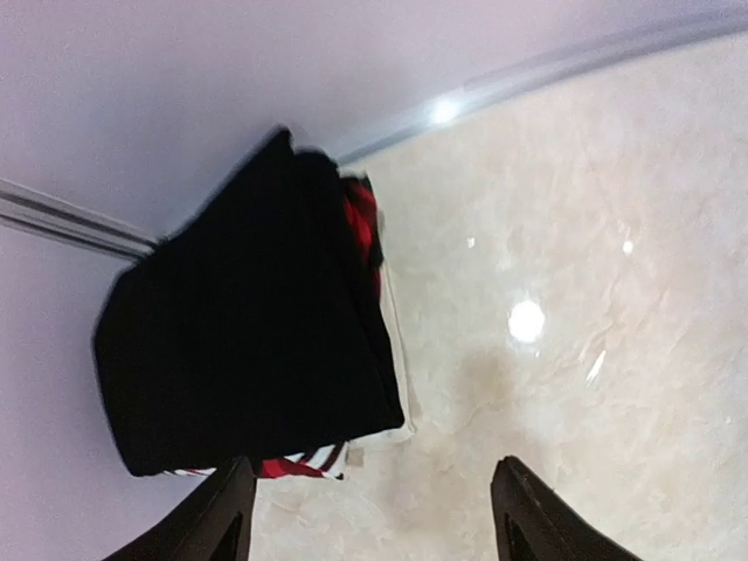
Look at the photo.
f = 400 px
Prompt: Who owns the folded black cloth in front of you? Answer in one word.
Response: Unknown

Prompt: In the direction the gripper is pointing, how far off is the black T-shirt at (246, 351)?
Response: around 0.155 m

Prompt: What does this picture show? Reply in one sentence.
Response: A small stack of folded cloth items, with a black one on top, sits in a corner on a shiny floor.

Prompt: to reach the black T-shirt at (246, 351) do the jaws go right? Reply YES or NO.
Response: NO

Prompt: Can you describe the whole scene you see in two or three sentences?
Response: A pile of folded fabric rests where two pale walls meet, with black cloth on top and bits of red, white and cream showing beneath. The glossy, cream-coloured surface under it has a marble-like pattern and reflects bright spots of light. Two dark gripper fingers reach in from the bottom edge of the view.

